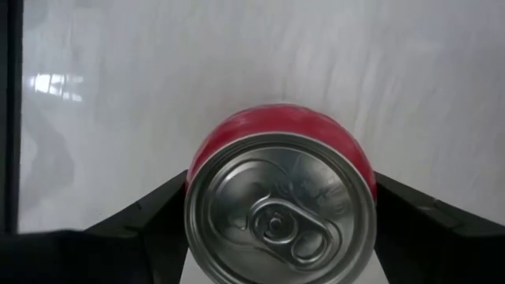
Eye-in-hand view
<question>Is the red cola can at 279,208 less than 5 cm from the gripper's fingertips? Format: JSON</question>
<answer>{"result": true}</answer>
